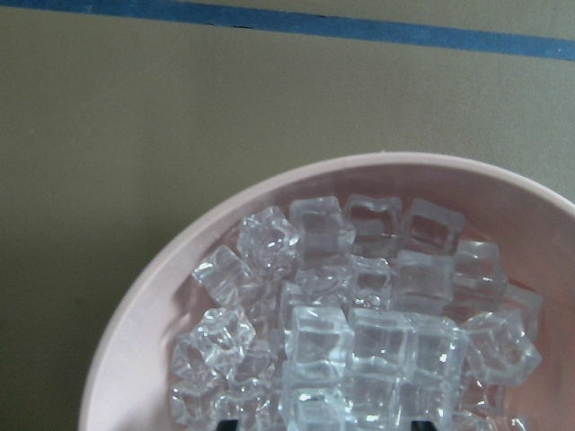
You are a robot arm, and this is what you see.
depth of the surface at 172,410 18.5 centimeters.
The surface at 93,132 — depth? 21.5 centimeters.
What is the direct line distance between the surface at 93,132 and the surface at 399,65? 16.2 centimeters.
